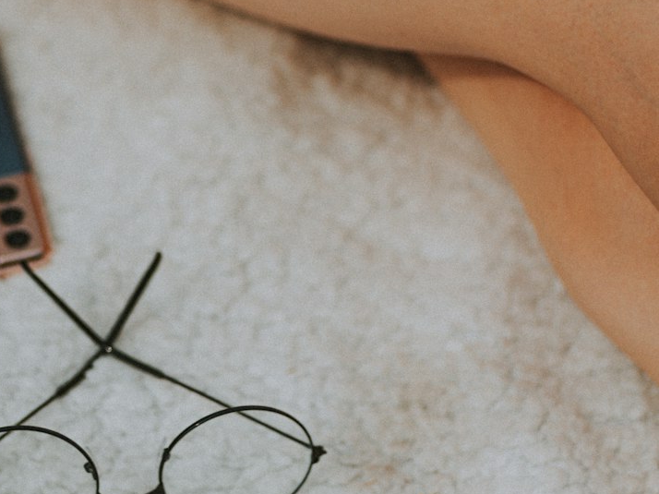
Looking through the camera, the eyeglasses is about 21.0 in away.
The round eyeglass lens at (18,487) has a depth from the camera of 20.9 in.
